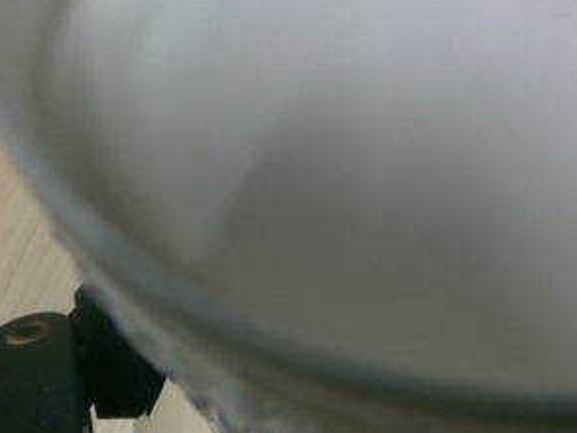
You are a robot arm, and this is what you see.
Does point column 130, row 396 sit beyond the 5 centimetres mark from the camera? Return a boolean.

true

How far into the scene is point column 20, row 272, counting from the camera?

27.5 centimetres

Tell me how far into the scene point column 34, row 270 sits, measured from the camera.

27.5 centimetres

Tell which is farther away: point column 8, row 170 or point column 73, row 331.

point column 8, row 170

From this vantage point, how far off is point column 184, row 410?

26.0 centimetres

How far does the camera sit from point column 95, row 392?

7.5 centimetres

